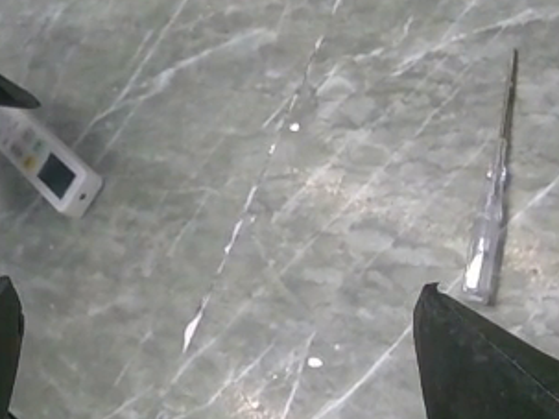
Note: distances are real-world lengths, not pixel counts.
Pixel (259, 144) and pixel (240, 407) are 16 centimeters apart.
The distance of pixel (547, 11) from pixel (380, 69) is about 9 centimeters.
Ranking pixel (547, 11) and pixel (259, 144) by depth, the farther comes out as pixel (259, 144).
